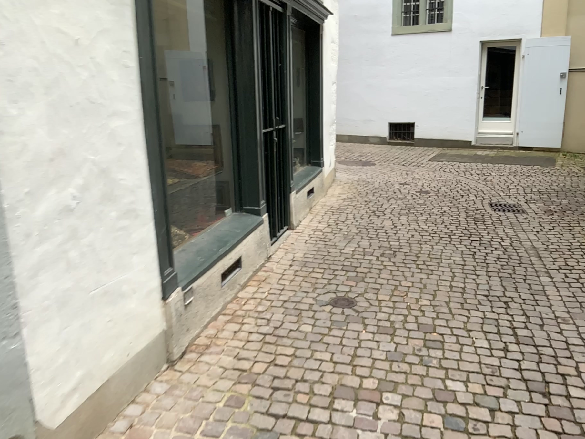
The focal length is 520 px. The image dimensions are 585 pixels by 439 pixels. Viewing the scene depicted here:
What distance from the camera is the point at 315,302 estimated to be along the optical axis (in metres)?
3.58

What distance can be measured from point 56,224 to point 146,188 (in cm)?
67

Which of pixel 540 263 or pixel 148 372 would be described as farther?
pixel 540 263

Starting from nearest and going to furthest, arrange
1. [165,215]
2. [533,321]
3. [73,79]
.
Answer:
1. [73,79]
2. [165,215]
3. [533,321]

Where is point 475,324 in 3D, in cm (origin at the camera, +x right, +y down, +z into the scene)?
(115, 66, 325)

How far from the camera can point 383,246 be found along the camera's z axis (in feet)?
15.8

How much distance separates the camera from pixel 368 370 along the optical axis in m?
2.72

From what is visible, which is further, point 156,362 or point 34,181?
point 156,362

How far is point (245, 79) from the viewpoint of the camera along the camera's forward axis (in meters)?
4.05

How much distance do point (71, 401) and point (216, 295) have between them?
147 centimetres

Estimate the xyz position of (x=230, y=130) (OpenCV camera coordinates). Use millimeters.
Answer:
(-484, -700, 4057)

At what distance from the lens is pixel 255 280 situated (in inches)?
157

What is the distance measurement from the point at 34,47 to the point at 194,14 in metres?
2.32

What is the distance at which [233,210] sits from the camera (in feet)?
13.8

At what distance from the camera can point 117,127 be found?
2264 millimetres

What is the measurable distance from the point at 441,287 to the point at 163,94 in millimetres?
2585

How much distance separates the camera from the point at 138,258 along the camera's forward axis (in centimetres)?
246

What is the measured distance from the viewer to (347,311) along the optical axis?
342 cm

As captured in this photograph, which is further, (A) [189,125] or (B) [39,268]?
(A) [189,125]

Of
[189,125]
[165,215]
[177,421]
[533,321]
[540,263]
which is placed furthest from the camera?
[540,263]

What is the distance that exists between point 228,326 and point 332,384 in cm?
88

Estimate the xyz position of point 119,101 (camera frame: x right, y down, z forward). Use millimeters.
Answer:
(-762, -520, 2274)

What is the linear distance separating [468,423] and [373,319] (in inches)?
43.0
